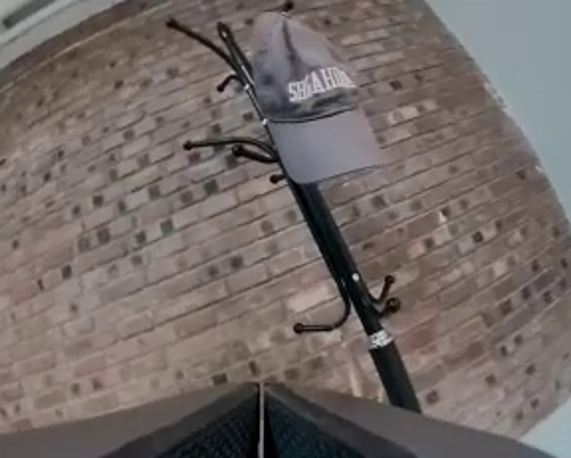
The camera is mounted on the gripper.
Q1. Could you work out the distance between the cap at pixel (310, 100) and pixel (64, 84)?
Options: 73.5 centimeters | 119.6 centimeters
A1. 119.6 centimeters

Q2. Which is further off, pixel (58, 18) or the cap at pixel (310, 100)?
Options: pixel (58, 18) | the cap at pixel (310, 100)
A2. pixel (58, 18)

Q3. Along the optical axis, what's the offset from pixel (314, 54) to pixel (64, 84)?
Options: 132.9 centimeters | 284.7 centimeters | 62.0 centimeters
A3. 62.0 centimeters

